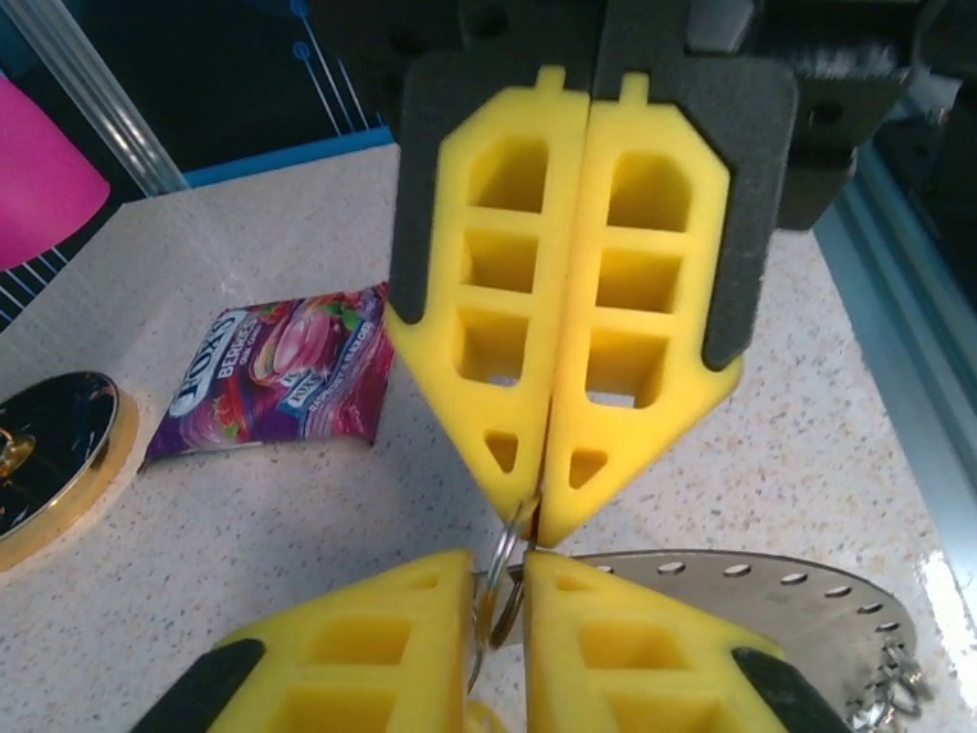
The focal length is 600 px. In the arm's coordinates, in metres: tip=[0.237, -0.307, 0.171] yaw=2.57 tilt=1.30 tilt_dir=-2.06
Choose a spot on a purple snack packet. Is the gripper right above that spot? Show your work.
Purple snack packet: pixel (286, 370)
Going straight down, the gripper lands: below the image
Offset right in the image ≈ -0.167 m
Offset up in the image ≈ 0.213 m
Image right, in the arm's axes = (cos(yaw), sin(yaw)) = (cos(2.57), sin(2.57)) = (-0.841, 0.541)
Image up, in the arm's axes = (-sin(yaw), cos(yaw)) = (-0.541, -0.841)
Move = offset right × image right + offset up × image up = -0.167 × (-0.841, 0.541) + 0.213 × (-0.541, -0.841) = (0.025, -0.269) m
Target = tip + move = (0.237, -0.307) + (0.025, -0.269) = (0.262, -0.576) m
Length of the move = √(0.025² + (-0.269)²) = 0.270 m
Lined up (within 0.02 m)? 0.270 ≥ 0.02, so no
